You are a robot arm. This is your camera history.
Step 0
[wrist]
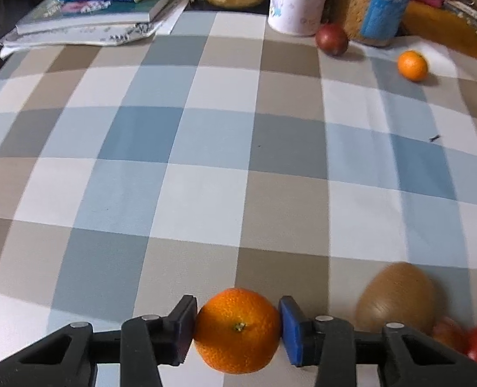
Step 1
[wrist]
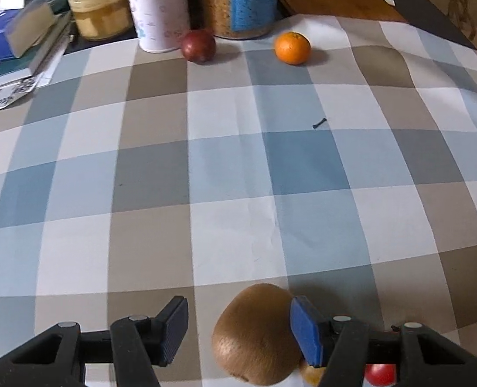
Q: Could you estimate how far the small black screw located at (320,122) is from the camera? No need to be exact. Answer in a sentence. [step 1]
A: In camera coordinates, the small black screw located at (320,122) has a depth of 293 mm.
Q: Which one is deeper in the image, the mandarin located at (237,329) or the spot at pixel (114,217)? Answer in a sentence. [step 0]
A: Between the spot at pixel (114,217) and the mandarin located at (237,329), the more distant from the lens is the spot at pixel (114,217).
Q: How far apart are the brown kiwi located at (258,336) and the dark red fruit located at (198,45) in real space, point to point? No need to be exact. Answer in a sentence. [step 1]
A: Taking depth into account, the brown kiwi located at (258,336) and the dark red fruit located at (198,45) are 289 mm apart.
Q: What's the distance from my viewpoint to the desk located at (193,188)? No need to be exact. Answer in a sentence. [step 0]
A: The camera sees the desk located at (193,188) at a depth of 249 mm.
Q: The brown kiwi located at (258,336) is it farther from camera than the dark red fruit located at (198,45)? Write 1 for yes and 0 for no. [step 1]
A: 0
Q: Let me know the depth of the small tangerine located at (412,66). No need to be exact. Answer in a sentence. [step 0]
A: The range from the camera to the small tangerine located at (412,66) is 319 mm.
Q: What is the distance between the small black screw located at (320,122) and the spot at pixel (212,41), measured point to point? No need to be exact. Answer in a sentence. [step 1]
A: Going straight from the small black screw located at (320,122) to the spot at pixel (212,41) covers 148 mm.
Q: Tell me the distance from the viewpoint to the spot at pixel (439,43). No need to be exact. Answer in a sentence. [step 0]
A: The spot at pixel (439,43) lies at roughly 370 mm from the camera.
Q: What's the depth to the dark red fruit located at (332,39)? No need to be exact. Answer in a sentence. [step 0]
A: Along the camera's viewing axis, the dark red fruit located at (332,39) is 326 mm out.
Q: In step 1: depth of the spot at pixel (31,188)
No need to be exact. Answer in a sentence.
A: The distance between the lens and the spot at pixel (31,188) is 262 mm.
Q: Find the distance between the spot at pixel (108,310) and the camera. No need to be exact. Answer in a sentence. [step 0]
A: Looking through the camera, the spot at pixel (108,310) is about 198 mm away.
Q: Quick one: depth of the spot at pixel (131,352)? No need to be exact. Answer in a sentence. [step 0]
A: The spot at pixel (131,352) lies at roughly 76 mm from the camera.
